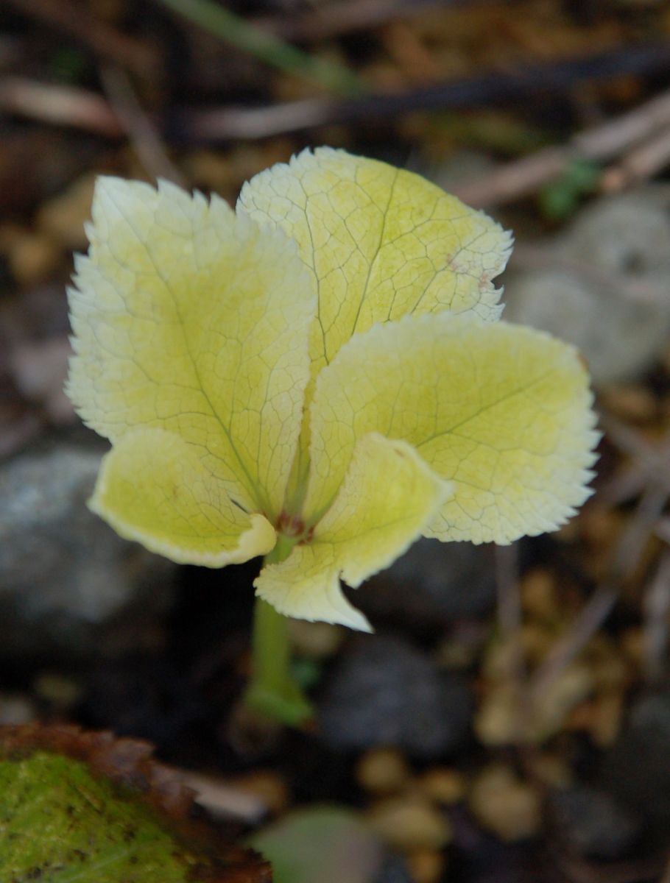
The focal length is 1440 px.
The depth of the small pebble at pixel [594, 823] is 17.0 cm.
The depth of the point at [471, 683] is 18.3 cm.
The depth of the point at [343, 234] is 12.9 cm.
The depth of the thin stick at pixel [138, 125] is 21.7 cm.
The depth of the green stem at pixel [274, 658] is 15.4 cm.
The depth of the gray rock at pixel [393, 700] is 17.5 cm.
